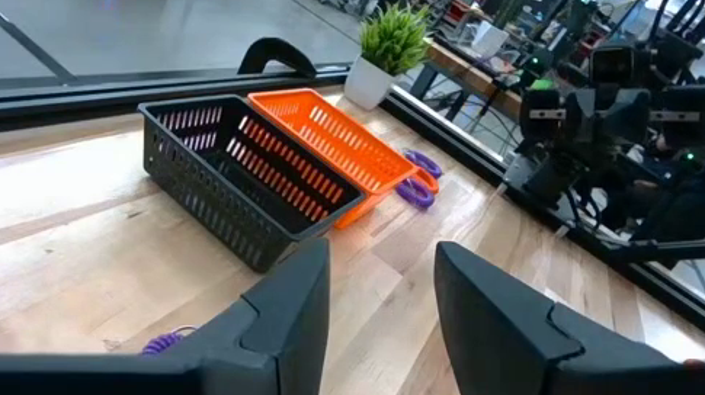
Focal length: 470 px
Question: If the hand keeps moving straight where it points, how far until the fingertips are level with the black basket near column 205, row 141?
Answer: Approximately 30.5 cm

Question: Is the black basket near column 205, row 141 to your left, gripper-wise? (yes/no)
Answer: Yes

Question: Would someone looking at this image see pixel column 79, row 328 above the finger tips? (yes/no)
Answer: No

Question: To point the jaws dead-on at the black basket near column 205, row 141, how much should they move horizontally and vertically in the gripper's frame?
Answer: Left: 13.8 cm, down: 5.1 cm

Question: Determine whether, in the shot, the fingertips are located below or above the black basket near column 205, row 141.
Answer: Below

